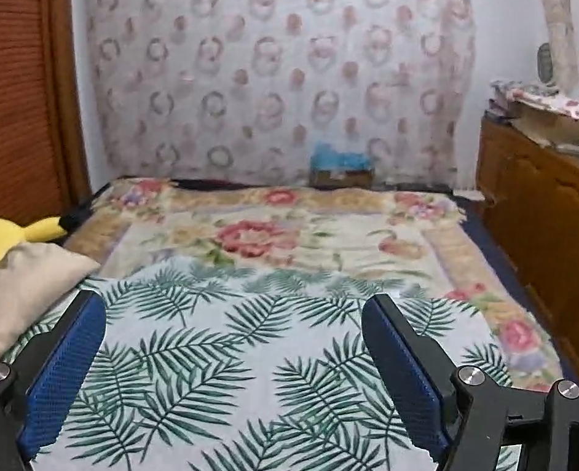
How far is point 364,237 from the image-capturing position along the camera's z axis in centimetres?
121.8

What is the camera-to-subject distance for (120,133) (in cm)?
211.9

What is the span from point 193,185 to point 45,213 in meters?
0.622

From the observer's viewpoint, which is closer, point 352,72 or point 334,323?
point 334,323

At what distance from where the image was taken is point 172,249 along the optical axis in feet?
3.653

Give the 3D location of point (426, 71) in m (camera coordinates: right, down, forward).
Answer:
(0.791, -0.873, 1.866)

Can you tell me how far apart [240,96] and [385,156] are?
2.919ft

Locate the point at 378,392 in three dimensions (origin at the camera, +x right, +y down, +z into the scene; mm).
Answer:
(91, 154, 343)

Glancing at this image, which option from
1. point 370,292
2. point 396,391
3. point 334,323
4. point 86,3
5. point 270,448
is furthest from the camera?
point 86,3

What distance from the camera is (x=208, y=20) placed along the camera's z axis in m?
1.816

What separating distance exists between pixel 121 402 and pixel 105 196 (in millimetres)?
1232

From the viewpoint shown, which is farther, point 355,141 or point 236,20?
point 355,141

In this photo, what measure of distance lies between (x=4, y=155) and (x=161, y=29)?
52.04 inches

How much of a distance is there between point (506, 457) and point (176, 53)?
2.213 metres

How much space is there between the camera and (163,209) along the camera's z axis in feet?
4.482

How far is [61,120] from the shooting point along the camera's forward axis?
1.190 metres

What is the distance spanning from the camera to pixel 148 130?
82.82 inches

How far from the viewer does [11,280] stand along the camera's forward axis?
397 mm

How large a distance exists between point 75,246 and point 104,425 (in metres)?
0.878

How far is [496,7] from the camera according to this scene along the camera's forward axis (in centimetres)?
168.3

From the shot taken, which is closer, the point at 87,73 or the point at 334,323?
the point at 334,323

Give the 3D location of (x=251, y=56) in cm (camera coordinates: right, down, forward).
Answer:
(-18.9, -98.0, 191.0)

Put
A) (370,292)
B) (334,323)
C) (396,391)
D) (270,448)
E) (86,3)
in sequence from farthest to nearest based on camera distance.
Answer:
(86,3) → (370,292) → (334,323) → (270,448) → (396,391)
